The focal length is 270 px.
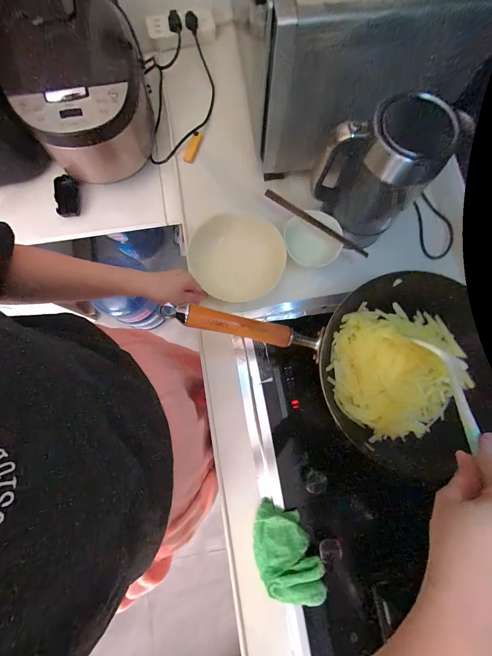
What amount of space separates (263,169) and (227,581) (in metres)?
1.483

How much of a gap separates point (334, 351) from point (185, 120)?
690 millimetres

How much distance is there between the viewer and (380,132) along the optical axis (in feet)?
1.317

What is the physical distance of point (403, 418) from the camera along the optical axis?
17.72 inches

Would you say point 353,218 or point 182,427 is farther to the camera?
point 353,218

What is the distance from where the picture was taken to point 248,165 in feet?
2.050

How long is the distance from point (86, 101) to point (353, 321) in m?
0.613

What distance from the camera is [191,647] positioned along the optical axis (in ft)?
3.150

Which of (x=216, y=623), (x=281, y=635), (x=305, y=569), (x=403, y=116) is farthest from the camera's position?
(x=216, y=623)

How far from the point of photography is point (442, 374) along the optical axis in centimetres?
46.7

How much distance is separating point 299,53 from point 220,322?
0.428 m

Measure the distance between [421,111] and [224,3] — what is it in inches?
24.32

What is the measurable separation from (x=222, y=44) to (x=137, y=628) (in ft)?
6.495

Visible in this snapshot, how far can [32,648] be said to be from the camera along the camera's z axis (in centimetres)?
21.8

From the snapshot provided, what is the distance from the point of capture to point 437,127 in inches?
15.74

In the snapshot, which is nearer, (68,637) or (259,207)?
(68,637)

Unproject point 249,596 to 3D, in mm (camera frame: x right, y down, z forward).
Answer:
(8, 594, 590)

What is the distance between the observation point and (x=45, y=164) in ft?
1.970

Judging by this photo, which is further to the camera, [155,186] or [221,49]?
[221,49]

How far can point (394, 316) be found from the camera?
1.600ft

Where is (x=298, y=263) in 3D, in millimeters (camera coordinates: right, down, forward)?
(111, -136, 567)

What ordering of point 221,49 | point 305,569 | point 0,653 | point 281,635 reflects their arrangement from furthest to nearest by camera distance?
point 221,49
point 281,635
point 305,569
point 0,653

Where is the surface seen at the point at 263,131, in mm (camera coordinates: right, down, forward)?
(37, -413, 560)
